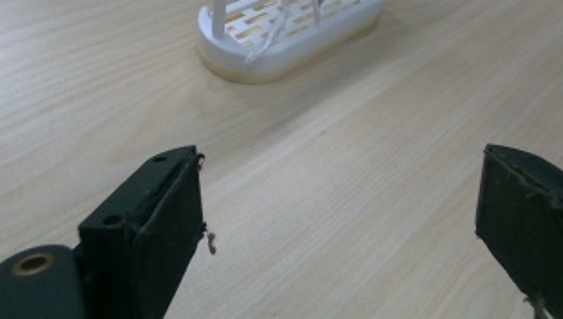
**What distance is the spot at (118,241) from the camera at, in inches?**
2.6

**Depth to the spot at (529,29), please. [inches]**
14.0

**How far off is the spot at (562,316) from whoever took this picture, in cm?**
6.5

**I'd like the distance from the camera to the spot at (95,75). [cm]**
24.0

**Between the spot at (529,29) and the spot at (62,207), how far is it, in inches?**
16.0

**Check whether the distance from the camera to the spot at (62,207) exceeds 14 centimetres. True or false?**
true

